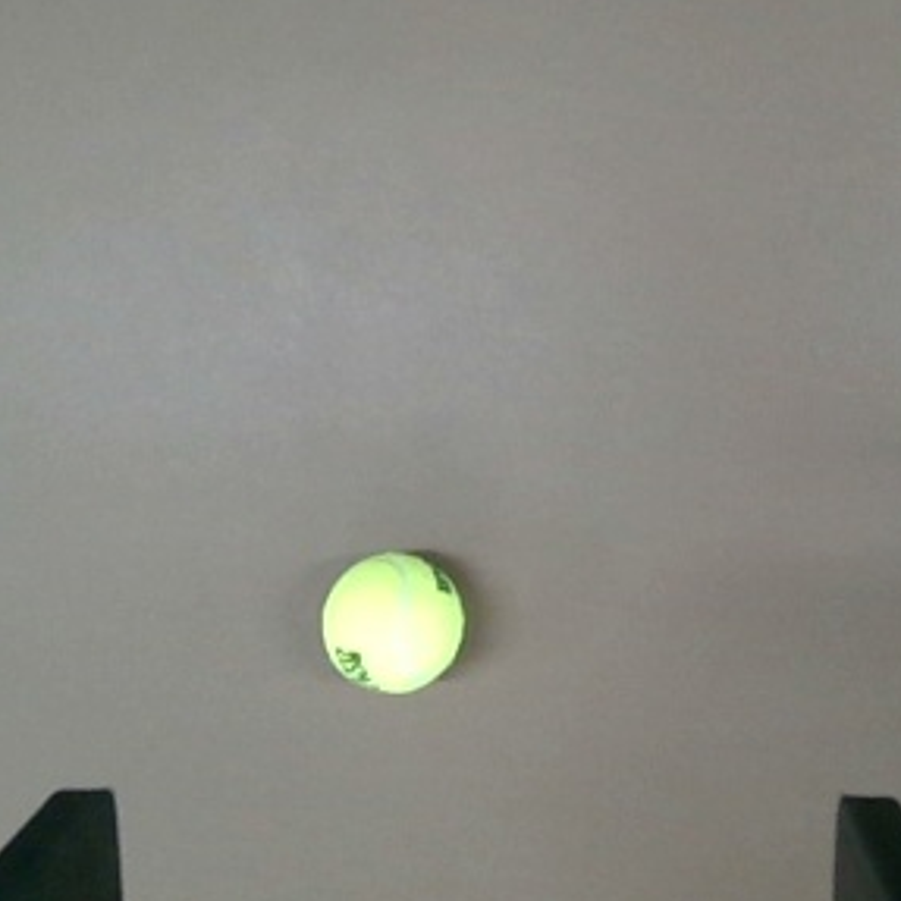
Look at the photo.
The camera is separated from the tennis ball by 57.3 centimeters.
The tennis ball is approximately 6.7 centimeters in width.
